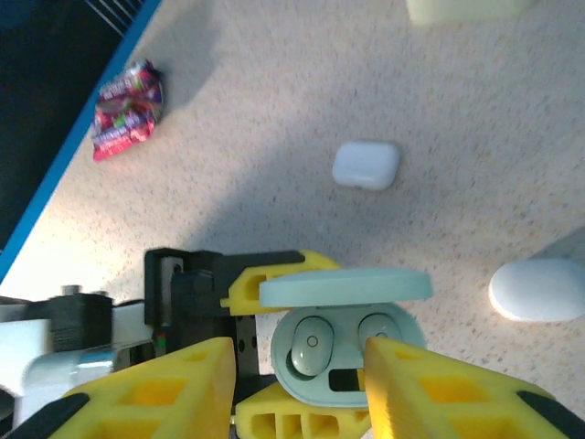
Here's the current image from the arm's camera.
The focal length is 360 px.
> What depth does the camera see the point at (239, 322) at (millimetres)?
187 millimetres
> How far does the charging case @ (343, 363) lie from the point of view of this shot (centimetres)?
13.3 centimetres
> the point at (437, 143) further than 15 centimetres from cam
yes
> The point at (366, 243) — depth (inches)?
12.5 inches
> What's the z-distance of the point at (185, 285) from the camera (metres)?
0.153 metres
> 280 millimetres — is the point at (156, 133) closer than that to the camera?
no
